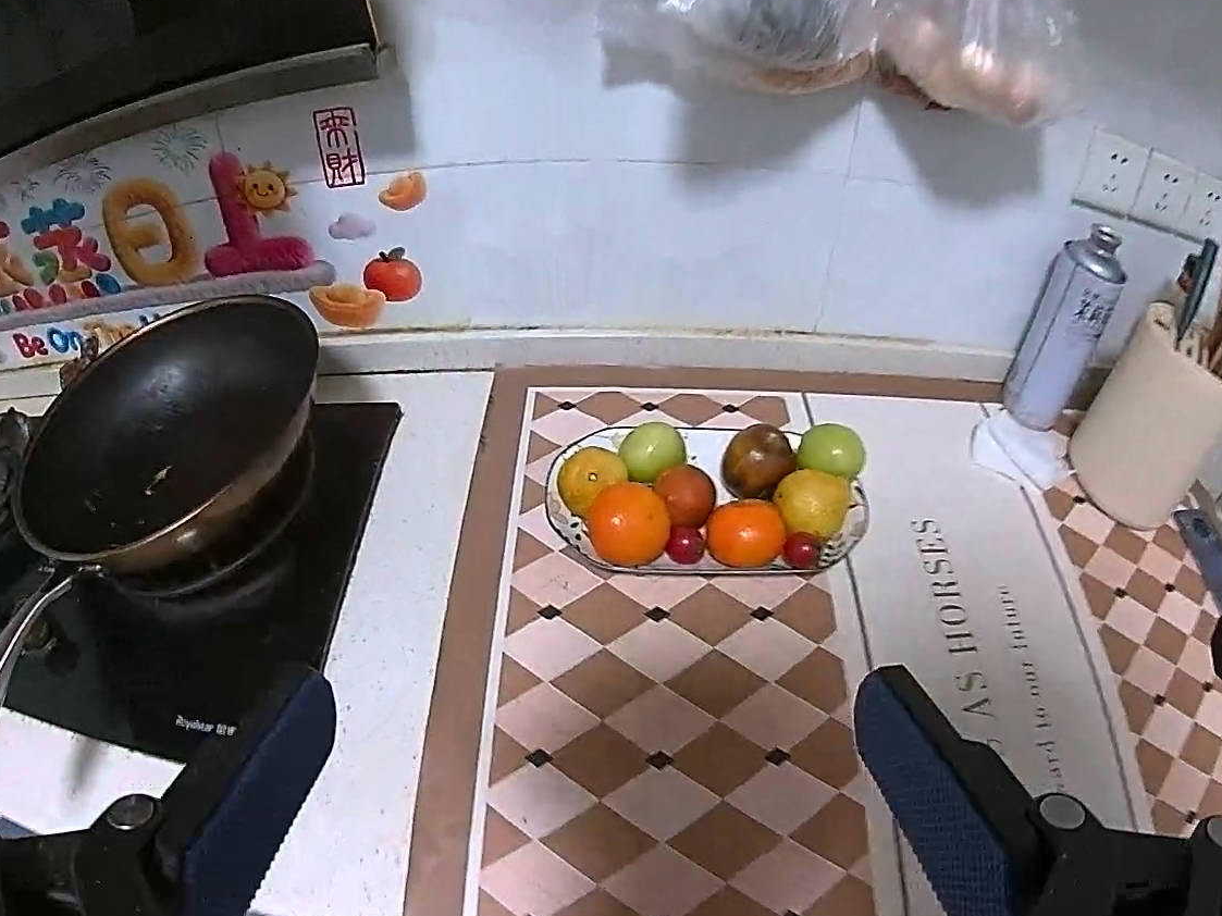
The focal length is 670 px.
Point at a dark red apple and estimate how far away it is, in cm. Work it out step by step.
Position in the image: (757, 457)
Endpoints: (730, 490), (782, 432)
Span in pixels = sqrt((782 - 730)**2 + (490 - 432)**2) = 78 px
Physical span ~ 6.6 cm
Depth = focal length * physical span / span in pixels = 670 * 6.6 / 78 = 56.7 cm
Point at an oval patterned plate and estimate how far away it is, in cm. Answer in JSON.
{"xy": [854, 510], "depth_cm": 54.0}
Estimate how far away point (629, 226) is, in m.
0.59
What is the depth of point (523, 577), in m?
0.53
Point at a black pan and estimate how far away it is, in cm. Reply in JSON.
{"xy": [168, 436], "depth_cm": 55.2}
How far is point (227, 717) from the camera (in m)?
0.43
